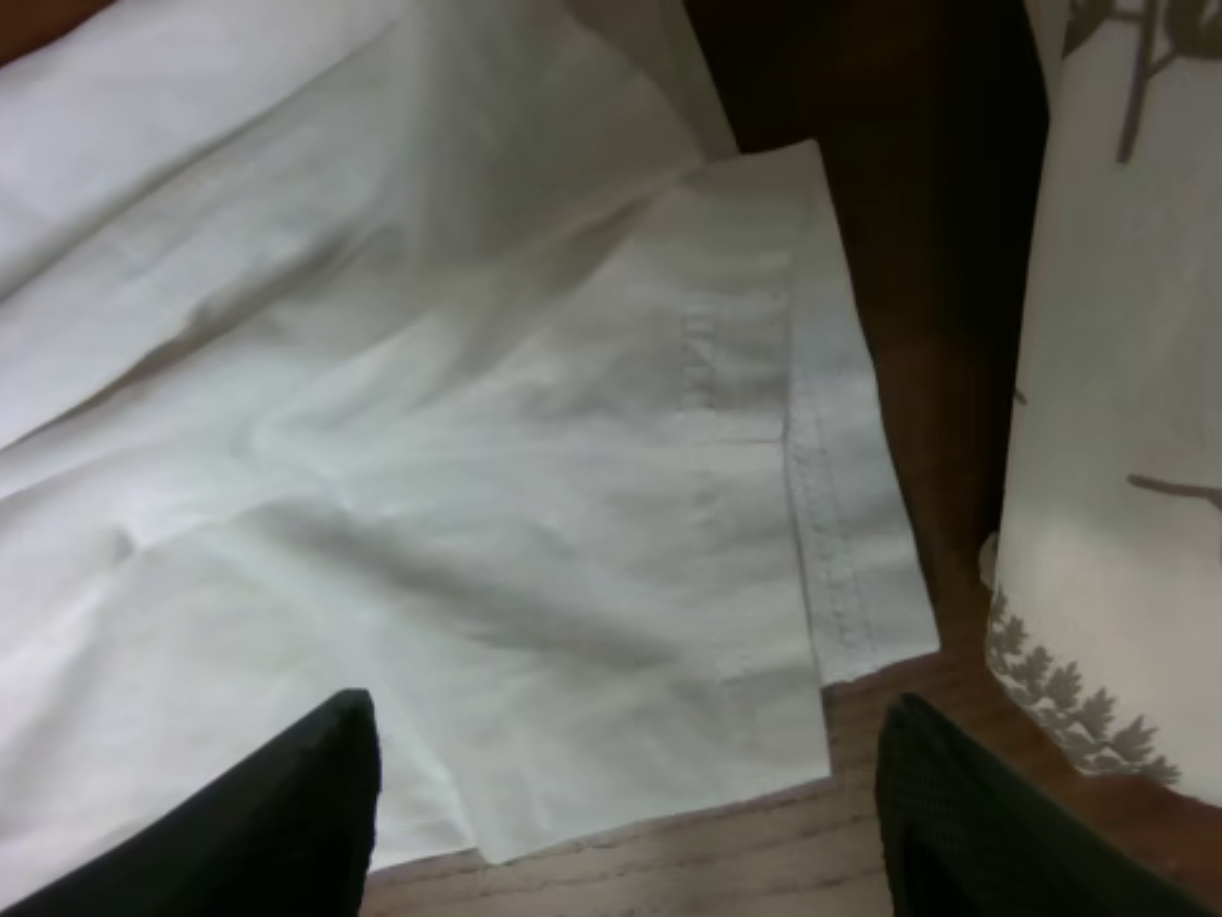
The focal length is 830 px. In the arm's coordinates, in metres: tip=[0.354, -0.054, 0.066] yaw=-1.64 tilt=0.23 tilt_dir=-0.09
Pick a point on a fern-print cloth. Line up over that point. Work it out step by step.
Fern-print cloth: pixel (1220, 622)
Spot straight below the gripper: (625, 548)
Offset right in the picture: about 0.090 m
Offset up in the picture: about 0.004 m
Picture right, in the arm's axes = (cos(yaw), sin(yaw)) = (cos(-1.64), sin(-1.64)) = (-0.069, -0.998)
Picture up, in the arm's axes = (-sin(yaw), cos(yaw)) = (0.998, -0.069)
Move = offset right * picture right + offset up * picture up = 0.090 * (-0.069, -0.998) + 0.004 * (0.998, -0.069) = (-0.002, -0.090) m
New position = tip + move = (0.354, -0.054) + (-0.002, -0.090) = (0.352, -0.144) m
Distance to move = sqrt((-0.002)^2 + (-0.090)^2) = 0.090 m
Already lined up (within 0.02 m)? 0.090 >= 0.02, so no
